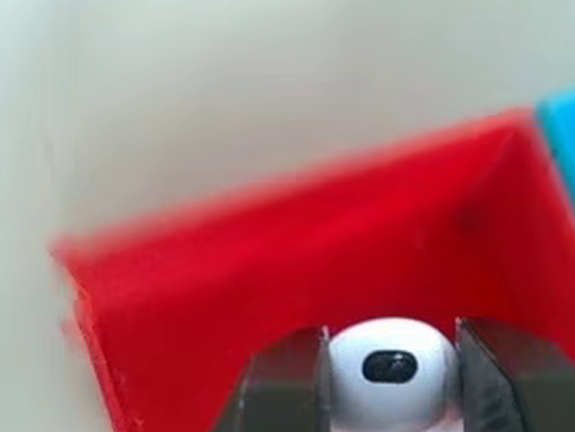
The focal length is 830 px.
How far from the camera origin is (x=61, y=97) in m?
0.16

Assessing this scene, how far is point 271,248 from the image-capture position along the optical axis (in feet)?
0.45

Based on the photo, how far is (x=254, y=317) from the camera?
14.0 cm

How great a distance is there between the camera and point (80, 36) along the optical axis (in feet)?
0.55

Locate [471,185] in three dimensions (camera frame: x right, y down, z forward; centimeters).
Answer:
(3.1, -0.5, 14.1)

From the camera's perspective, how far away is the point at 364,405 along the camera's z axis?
9.6 cm

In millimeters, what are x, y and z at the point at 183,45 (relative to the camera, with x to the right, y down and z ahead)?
(-20, -33, 168)

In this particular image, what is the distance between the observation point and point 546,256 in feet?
0.41

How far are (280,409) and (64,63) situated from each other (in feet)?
0.37

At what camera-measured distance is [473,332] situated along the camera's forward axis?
3.63 inches

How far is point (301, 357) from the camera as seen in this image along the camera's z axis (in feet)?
0.29

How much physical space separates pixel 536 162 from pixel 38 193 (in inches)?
3.53

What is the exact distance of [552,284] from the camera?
0.12m

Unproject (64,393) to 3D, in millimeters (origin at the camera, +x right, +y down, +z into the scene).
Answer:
(-38, 31, 143)
